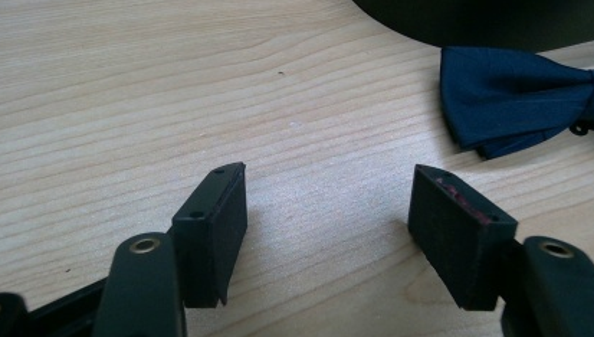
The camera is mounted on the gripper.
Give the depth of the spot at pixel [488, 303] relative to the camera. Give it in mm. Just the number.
68
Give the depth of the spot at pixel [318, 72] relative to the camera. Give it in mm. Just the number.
145
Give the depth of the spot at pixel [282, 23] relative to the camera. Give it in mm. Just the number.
164
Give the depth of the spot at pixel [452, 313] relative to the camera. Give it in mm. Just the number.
93
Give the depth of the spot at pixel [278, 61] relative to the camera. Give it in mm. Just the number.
149
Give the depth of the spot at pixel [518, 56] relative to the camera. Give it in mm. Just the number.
133
